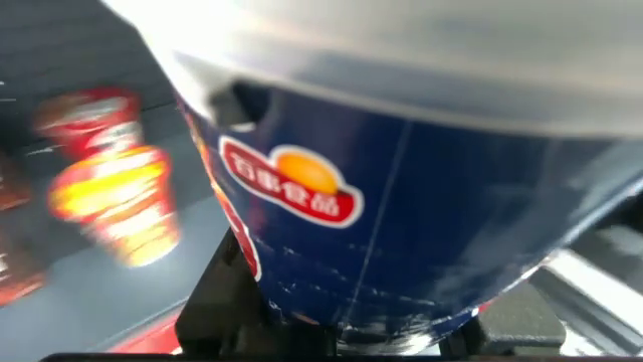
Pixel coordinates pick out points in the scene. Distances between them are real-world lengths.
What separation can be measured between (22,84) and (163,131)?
171mm

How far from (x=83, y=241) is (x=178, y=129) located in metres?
0.214

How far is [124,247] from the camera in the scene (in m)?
0.341

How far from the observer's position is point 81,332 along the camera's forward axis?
12.08 inches

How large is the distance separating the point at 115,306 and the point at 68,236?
0.116 metres

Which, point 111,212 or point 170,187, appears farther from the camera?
point 170,187

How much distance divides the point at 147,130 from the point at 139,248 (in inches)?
8.28

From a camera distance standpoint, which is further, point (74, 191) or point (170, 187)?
point (170, 187)

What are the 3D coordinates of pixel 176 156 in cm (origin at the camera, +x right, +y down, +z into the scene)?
(-20.9, -4.2, 47.3)

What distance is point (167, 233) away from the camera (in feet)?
1.187

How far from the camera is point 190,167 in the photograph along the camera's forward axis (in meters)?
0.459

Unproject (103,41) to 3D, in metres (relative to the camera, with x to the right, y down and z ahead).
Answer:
(-0.246, -0.163, 0.368)

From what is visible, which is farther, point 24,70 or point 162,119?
point 162,119

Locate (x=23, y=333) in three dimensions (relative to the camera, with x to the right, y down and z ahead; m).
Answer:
(-0.278, 0.138, 0.303)

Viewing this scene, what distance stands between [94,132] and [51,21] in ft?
0.377

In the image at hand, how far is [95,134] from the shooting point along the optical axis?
14.71 inches

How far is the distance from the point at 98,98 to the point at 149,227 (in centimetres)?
18.2

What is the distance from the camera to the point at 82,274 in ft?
1.135

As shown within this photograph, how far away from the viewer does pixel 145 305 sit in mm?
330

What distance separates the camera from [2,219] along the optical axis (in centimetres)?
38.6

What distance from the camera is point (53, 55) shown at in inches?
13.76
